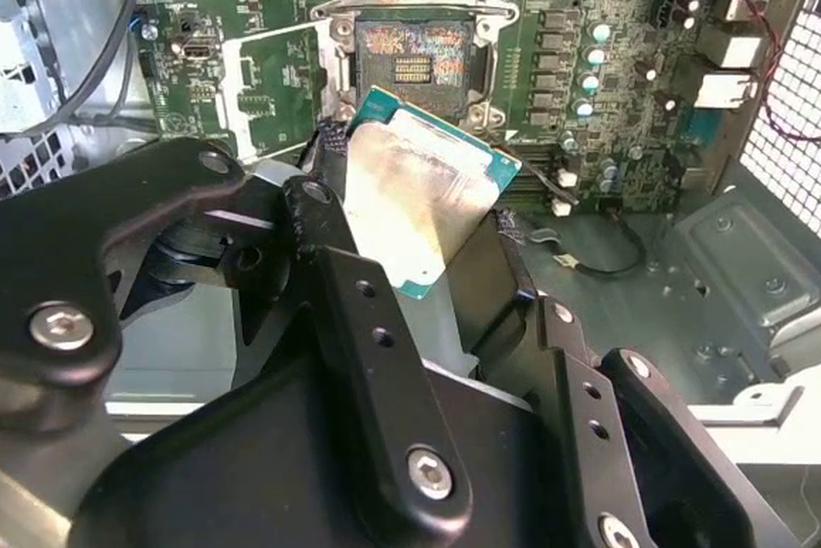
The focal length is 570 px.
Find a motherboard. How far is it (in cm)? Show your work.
Position in the image: (562, 26)
Opposite edges: (139, 53), (762, 53)
Size in the image = 762 − 139 = 623 px
True size ≈ 30.2 cm
Distance from the camera = focal length × true size / size in the image = 570 × 30.2 / 623 = 27.6 cm
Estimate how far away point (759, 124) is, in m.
0.265
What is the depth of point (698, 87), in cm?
26.9
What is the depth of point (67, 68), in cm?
31.0
